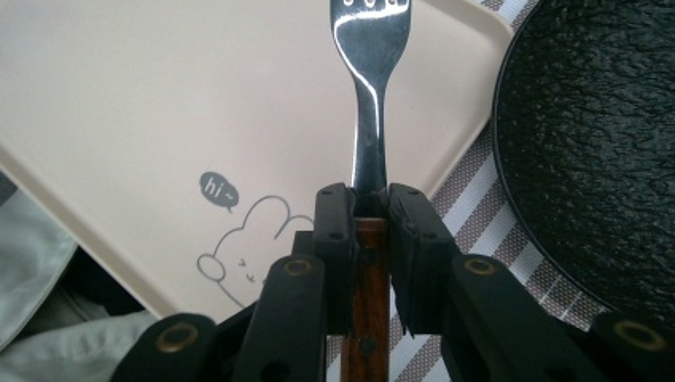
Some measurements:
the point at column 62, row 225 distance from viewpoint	23.9 cm
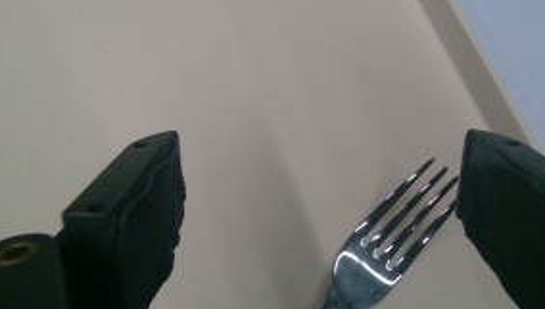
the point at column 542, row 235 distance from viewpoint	7.1 cm
